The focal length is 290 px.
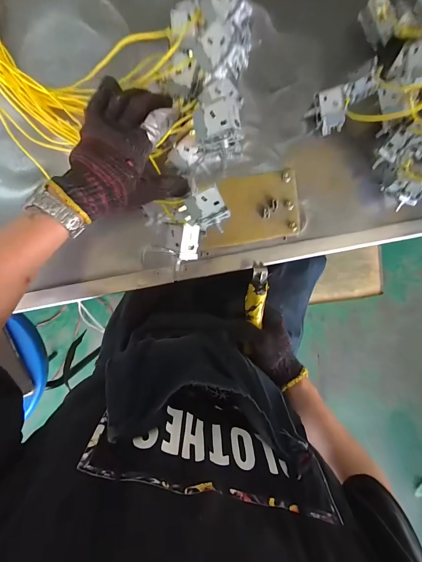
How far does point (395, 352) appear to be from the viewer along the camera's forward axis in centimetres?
110.7

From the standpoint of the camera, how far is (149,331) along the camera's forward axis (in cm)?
49.5

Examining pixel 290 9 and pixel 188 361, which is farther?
pixel 290 9

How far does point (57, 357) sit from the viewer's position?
1.149m

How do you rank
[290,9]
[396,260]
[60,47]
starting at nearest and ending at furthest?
[60,47] → [290,9] → [396,260]

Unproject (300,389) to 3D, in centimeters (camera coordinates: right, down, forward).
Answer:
(12.8, 15.6, 41.2)

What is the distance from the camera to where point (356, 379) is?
1.166 meters

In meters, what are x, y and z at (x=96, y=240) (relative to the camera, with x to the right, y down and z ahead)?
(-0.195, -0.068, 0.490)

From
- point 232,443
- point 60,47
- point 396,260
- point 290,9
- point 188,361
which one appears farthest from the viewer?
point 396,260

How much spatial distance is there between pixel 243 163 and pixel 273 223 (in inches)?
4.02

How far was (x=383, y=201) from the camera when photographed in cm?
48.0

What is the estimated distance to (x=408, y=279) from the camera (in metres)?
1.284

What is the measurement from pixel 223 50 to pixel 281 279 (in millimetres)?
372

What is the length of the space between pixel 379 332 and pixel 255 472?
1026mm

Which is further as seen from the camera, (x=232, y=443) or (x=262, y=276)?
(x=262, y=276)

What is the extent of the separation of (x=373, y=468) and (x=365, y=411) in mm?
940

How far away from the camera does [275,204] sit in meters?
0.428

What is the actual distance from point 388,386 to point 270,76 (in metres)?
1.176

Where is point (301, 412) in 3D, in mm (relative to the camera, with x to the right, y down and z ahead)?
(128, 186, 407)

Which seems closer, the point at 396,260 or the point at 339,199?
the point at 339,199

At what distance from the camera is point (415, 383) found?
3.692 ft

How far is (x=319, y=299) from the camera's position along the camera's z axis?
122.0 cm

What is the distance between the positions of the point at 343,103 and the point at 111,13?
0.342 metres
